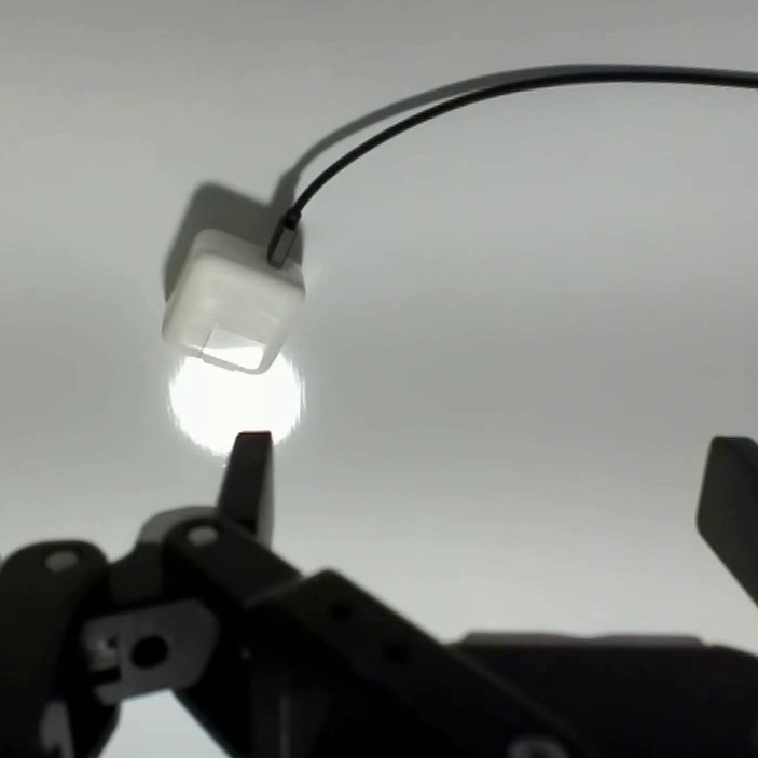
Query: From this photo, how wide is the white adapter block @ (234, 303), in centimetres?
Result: around 4.4 centimetres
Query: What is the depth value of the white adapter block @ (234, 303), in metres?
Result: around 0.288 metres
